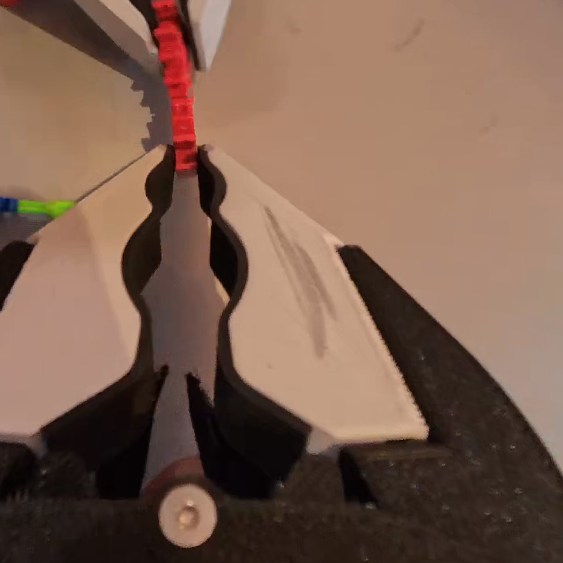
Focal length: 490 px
Q: I'm wondering how far pixel (469,484) is from pixel (540,26).
[1] 4.1 in [2] 8.3 in [3] 2.0 in [4] 17.0 in
A: 2
Q: Of pixel (242,212) and pixel (283,428), which sits deeper in the scene?
[1] pixel (283,428) [2] pixel (242,212)
A: 2
Q: How far does pixel (296,85) lie from the point of view of this shot?
[1] 6.8 in [2] 14.9 in [3] 3.1 in
A: 1
Q: camera to pixel (8,295) longer than camera to pixel (540,26)?
[1] No [2] Yes
A: 1
Q: How far does the camera sit from pixel (11,388)?
[1] 2.6 in [2] 3.7 in
A: 1
